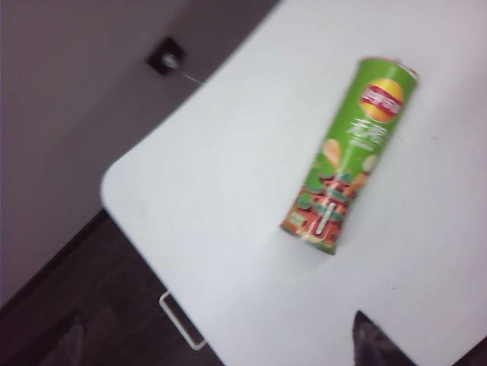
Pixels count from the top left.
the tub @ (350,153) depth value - 350 mm
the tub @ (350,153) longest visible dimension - 201 mm
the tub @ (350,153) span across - 59 mm
